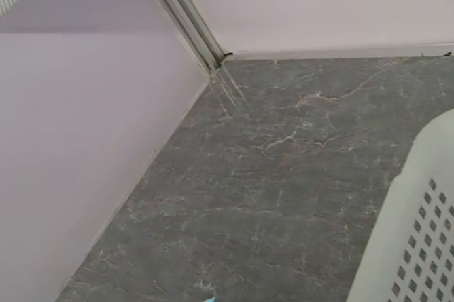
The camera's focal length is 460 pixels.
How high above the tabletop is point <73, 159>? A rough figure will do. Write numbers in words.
sixty-nine millimetres
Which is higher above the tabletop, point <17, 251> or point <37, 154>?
point <37, 154>
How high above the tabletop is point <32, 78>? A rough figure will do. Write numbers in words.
one hundred eighty millimetres
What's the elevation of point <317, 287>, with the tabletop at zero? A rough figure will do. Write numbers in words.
zero millimetres
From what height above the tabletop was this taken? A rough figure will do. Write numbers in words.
three hundred forty-nine millimetres
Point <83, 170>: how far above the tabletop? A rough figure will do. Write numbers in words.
forty-nine millimetres
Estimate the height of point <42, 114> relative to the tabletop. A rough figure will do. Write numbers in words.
one hundred forty-one millimetres
